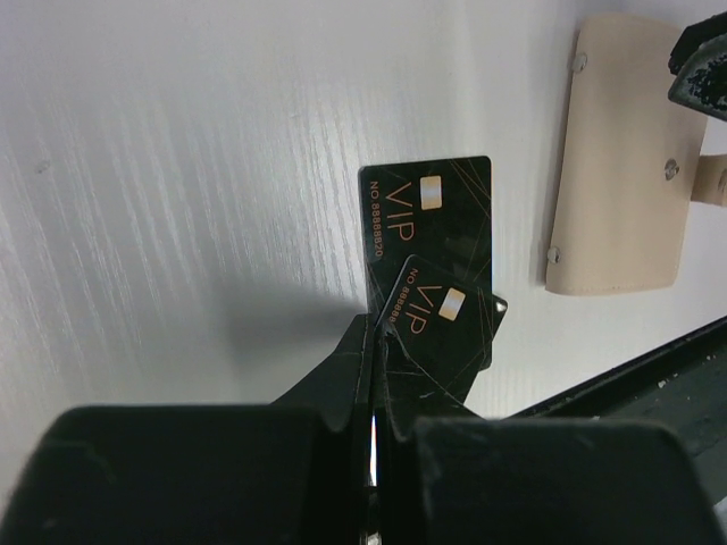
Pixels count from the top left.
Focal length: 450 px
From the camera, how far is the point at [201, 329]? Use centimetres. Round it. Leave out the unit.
13
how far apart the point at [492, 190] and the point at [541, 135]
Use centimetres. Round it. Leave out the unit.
3
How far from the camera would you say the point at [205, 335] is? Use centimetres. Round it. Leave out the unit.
13
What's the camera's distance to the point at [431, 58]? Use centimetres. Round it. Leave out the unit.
14
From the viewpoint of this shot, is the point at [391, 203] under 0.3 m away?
yes
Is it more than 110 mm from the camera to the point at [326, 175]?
yes
